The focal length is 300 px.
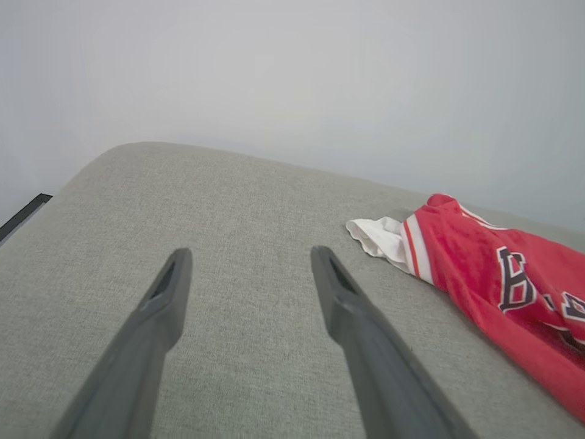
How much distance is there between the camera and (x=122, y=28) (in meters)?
0.461

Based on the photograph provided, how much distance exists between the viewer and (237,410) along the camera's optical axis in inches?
7.48

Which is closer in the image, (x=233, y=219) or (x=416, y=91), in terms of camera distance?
(x=233, y=219)

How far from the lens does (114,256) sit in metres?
0.251

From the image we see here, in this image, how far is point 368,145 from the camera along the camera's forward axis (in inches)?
23.08

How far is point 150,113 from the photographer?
559 mm

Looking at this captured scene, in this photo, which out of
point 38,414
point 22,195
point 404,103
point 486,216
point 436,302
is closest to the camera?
point 38,414

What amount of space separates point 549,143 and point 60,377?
762 mm

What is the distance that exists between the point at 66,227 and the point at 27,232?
3.6 centimetres

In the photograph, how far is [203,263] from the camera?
0.262 m

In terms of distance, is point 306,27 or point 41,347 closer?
point 41,347

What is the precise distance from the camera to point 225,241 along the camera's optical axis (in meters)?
0.288

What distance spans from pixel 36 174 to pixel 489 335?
36.05 inches

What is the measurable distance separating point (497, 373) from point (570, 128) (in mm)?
520

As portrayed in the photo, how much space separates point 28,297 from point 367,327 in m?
0.264

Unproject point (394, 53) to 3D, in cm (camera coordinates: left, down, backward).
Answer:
(-15.9, -26.1, -48.3)

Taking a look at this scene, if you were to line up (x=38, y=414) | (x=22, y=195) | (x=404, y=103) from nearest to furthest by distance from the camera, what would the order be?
(x=38, y=414) < (x=404, y=103) < (x=22, y=195)

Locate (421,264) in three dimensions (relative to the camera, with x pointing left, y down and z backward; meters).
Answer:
(-0.117, 0.042, -0.292)

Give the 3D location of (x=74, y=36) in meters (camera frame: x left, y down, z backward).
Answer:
(0.386, -0.326, -0.468)

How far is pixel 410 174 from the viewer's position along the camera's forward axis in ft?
2.044

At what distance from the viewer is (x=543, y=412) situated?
0.771 ft

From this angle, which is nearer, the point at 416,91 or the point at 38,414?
the point at 38,414

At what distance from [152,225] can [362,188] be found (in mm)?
270
